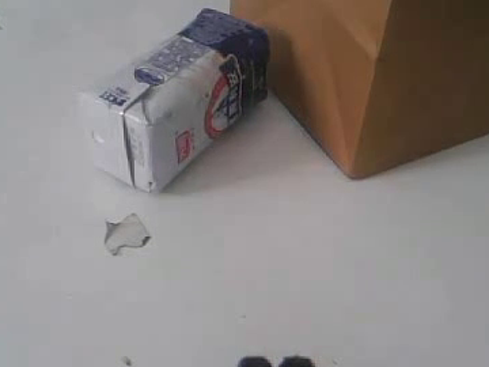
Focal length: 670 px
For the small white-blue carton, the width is 5.3 cm.
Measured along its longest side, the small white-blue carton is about 10.9 cm.
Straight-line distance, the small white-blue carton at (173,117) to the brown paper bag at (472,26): 14.2 cm.
